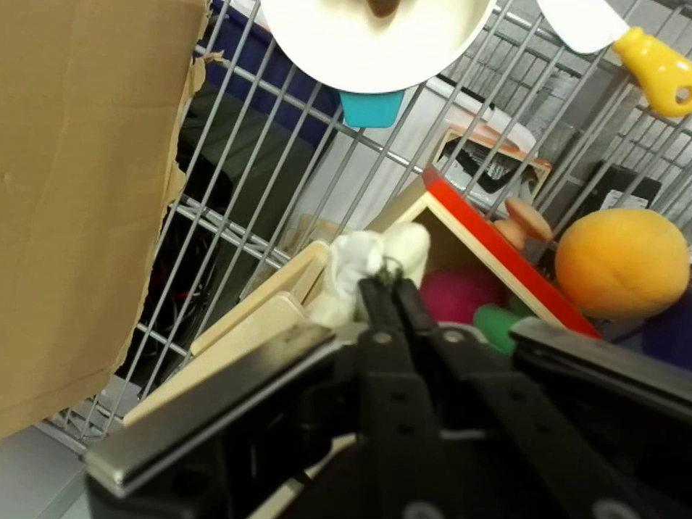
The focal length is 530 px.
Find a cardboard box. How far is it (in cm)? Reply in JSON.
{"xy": [7, 100], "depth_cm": 26.0}
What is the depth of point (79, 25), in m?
0.27
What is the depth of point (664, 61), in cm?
28.7
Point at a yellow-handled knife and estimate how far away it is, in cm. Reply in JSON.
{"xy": [590, 27], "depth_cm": 29.8}
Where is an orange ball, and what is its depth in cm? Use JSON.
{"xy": [622, 248], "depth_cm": 28.5}
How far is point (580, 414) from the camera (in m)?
0.11
